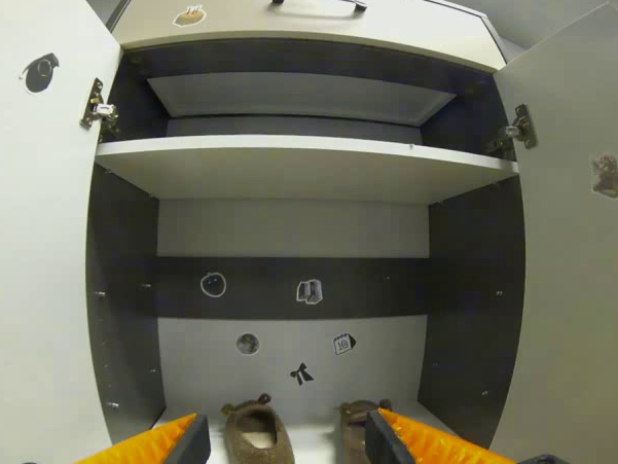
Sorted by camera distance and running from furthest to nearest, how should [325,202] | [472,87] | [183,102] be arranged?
[325,202] > [183,102] > [472,87]

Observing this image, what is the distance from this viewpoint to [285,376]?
20.92 inches

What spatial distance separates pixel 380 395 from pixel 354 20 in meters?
0.688

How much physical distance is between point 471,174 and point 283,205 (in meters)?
0.322

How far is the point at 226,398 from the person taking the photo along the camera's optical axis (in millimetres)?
510

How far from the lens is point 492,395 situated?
13.08 inches

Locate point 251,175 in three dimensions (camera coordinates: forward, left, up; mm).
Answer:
(407, 72, 82)

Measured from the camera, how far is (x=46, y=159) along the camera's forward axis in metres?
0.193

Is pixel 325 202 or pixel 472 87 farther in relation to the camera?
pixel 325 202

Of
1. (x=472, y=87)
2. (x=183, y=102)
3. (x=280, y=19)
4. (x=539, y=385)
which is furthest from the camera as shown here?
(x=183, y=102)

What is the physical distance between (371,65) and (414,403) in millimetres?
654

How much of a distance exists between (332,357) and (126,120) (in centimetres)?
53.9

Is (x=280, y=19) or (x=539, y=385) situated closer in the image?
(x=539, y=385)

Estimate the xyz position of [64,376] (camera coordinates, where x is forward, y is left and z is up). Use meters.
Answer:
(0.196, 0.207, -0.134)

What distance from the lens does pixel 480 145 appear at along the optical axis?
405 millimetres

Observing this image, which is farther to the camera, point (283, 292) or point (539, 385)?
point (283, 292)

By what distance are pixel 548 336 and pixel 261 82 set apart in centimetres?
51.7

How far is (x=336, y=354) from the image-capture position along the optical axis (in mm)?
549

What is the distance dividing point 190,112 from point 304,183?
279 mm

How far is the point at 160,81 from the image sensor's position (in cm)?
41.1

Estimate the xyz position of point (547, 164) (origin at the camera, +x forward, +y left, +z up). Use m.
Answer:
(0.275, -0.253, 0.088)

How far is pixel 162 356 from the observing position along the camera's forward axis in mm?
507

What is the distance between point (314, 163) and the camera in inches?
14.16
